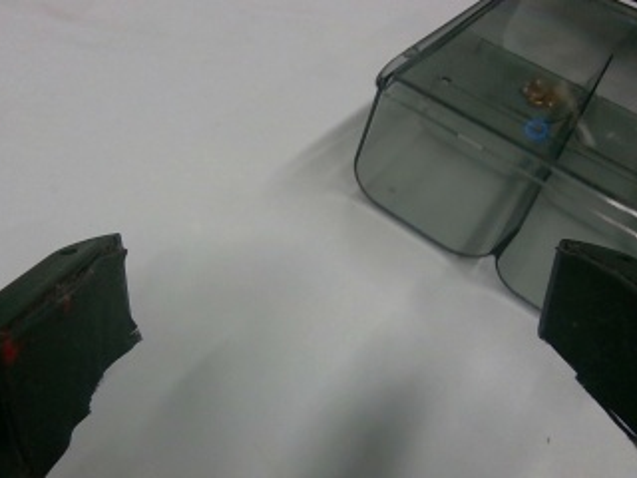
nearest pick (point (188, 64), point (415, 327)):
Point (415, 327)
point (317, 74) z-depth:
22.3 cm
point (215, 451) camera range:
10.5 cm
